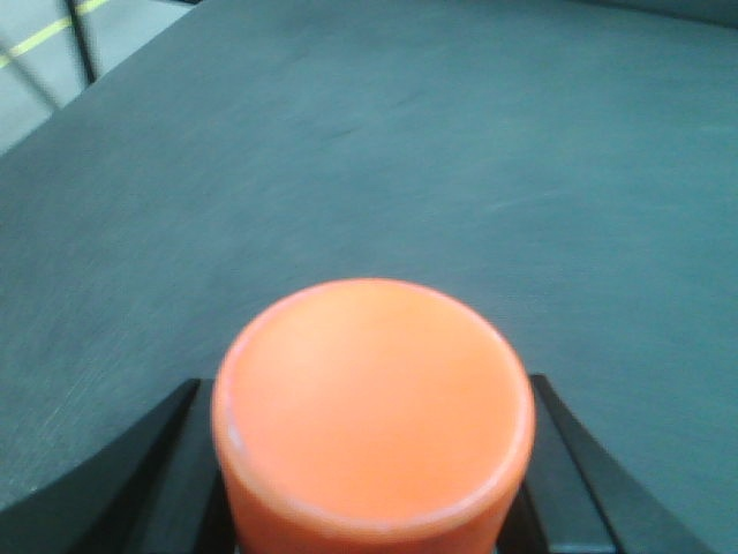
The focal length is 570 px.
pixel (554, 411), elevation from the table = 4.4 in
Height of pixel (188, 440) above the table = 4.3 in
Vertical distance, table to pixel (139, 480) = 4.6 in
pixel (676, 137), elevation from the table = 0.0 in
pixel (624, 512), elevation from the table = 4.8 in
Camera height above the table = 7.9 in
